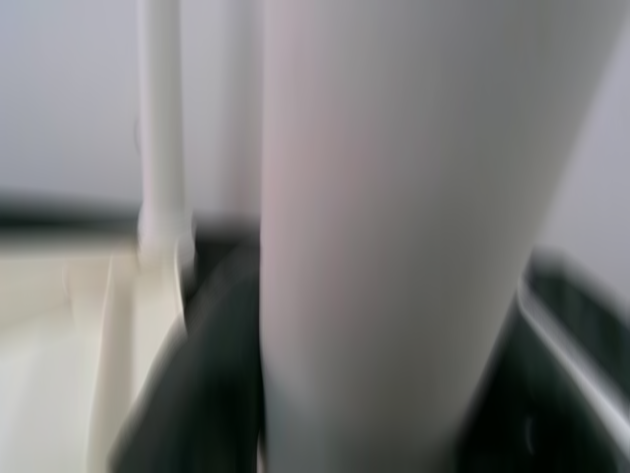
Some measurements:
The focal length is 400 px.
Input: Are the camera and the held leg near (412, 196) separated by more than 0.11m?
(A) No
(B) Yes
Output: (A) No
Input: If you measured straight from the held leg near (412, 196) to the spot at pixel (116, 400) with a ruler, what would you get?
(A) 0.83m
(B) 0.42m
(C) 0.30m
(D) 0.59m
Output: (C) 0.30m
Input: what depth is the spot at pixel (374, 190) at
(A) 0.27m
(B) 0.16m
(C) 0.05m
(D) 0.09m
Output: (C) 0.05m
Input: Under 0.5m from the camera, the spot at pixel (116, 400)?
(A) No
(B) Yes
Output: (B) Yes
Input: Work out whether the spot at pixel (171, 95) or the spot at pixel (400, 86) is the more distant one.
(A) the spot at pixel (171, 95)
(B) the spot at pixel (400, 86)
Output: (A) the spot at pixel (171, 95)
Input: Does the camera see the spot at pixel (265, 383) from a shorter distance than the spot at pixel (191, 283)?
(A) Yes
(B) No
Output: (A) Yes
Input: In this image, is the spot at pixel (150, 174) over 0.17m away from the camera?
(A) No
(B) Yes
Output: (B) Yes
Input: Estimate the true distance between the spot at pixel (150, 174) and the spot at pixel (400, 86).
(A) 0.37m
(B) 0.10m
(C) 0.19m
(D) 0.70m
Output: (A) 0.37m
